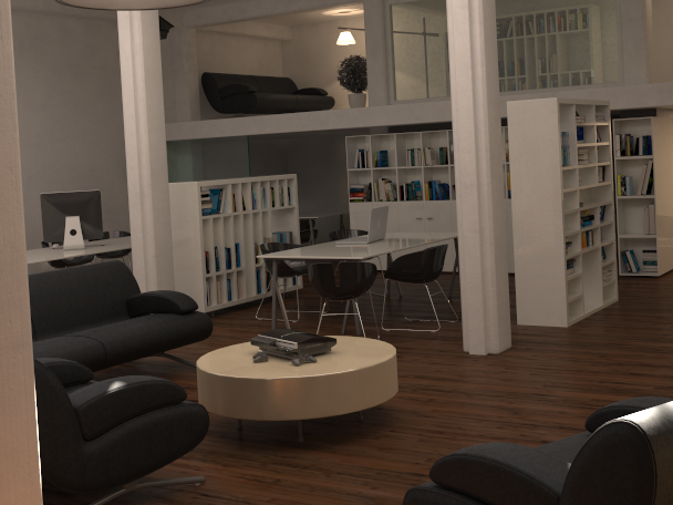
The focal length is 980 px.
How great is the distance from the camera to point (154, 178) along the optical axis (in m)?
12.8

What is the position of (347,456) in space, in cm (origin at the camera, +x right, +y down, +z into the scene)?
(8, 146, 718)

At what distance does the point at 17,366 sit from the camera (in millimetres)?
5125

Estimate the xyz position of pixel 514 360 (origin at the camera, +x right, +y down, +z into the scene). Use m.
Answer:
(1.80, 1.09, 10.01)

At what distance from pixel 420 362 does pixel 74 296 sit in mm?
3626

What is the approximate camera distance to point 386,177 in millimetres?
17955

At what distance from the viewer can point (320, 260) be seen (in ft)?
39.7

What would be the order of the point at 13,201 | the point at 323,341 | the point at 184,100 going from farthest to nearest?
the point at 184,100 → the point at 323,341 → the point at 13,201

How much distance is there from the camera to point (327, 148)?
23415 mm

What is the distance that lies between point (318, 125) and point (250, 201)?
3784 mm

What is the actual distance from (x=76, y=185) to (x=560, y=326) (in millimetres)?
10304

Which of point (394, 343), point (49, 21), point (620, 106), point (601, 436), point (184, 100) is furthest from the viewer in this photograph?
point (184, 100)

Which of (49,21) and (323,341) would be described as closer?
(323,341)

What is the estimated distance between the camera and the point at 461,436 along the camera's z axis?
24.6 ft

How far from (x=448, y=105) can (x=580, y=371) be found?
7.77m

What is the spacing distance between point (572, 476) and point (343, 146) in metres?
19.6

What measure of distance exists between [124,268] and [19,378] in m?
5.92

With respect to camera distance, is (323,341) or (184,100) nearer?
(323,341)

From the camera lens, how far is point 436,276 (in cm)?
1200

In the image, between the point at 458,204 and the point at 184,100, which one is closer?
the point at 458,204

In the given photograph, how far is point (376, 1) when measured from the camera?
17773 millimetres

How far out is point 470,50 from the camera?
10.0m

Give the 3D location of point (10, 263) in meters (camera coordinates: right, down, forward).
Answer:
(-1.67, 0.05, 5.07)
